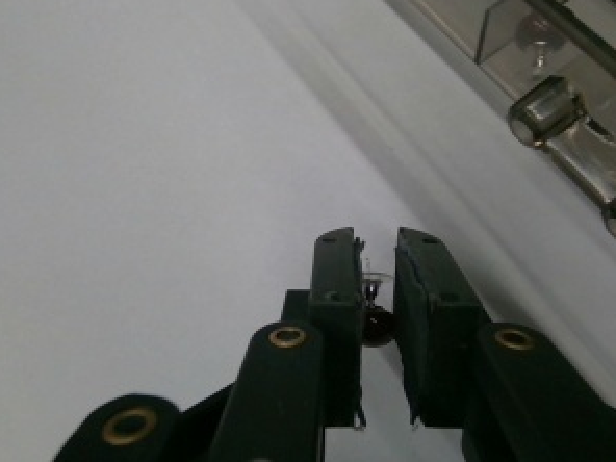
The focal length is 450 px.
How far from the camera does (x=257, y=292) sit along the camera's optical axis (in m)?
0.133

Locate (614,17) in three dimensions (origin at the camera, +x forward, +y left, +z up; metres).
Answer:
(0.137, -0.096, 0.067)

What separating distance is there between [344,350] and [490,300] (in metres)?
0.062

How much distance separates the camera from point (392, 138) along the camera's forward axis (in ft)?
0.458

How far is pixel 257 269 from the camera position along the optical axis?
0.135 m

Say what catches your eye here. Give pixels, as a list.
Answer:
- small clear bulb (371,284)

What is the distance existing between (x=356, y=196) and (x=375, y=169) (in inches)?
0.41

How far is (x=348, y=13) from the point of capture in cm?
15.7

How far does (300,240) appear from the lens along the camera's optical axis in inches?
5.33

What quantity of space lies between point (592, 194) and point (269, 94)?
10.5cm

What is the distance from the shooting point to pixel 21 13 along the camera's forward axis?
0.185m

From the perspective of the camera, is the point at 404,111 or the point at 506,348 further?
the point at 404,111

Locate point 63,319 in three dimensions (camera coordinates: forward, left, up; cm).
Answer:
(14.2, 7.5, -2.7)

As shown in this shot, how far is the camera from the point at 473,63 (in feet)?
0.467

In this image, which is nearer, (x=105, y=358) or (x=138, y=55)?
(x=105, y=358)

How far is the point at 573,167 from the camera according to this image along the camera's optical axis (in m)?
0.081

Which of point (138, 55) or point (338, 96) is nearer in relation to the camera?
point (338, 96)

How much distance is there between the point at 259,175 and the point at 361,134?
0.035 metres
